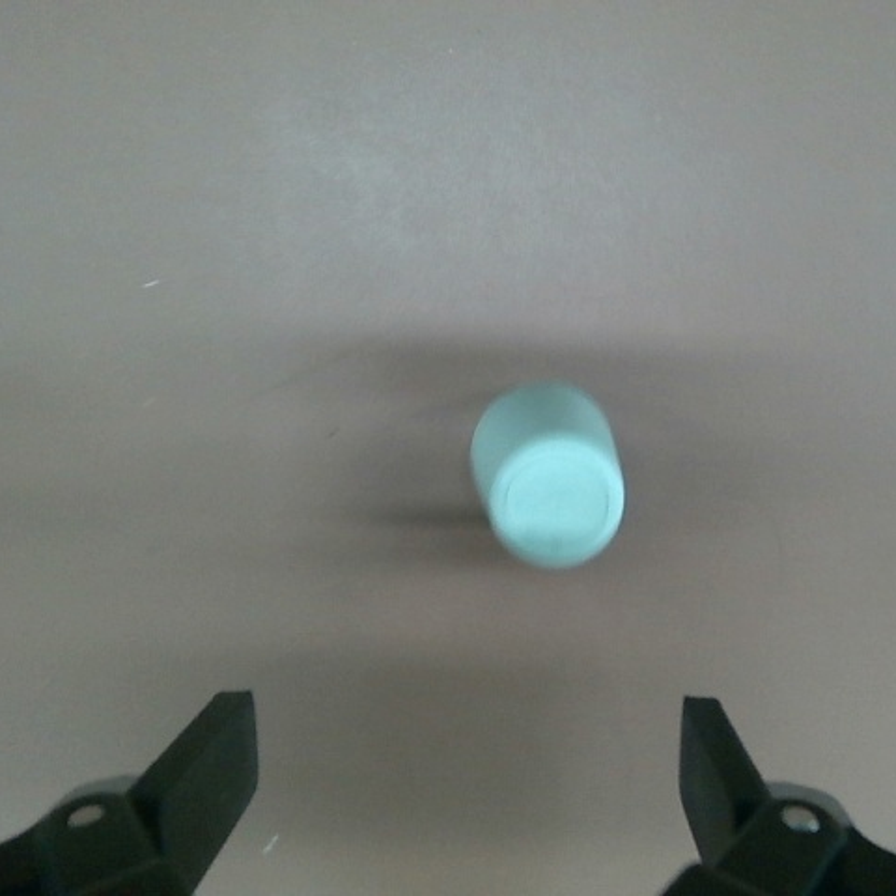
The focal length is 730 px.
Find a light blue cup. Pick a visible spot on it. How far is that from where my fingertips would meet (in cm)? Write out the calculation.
Where the fingertips would meet: at (476, 713), depth ≈ 16.4 cm
Light blue cup: at (542, 452), depth ≈ 29.2 cm
Ahead = object depth - fingertip depth = 29.2 - 16.4 = 12.8 cm
Right of the fingertips ≈ 1.8 cm
Down from the fingertips ≈ -5.9 cm
Total distance = √(ahead² + right² + down²) = √(12.8² + 1.8² + (-5.9)²) = 14.2 cm
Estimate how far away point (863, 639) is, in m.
0.414
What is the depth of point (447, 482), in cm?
37.7
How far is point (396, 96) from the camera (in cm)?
33.1
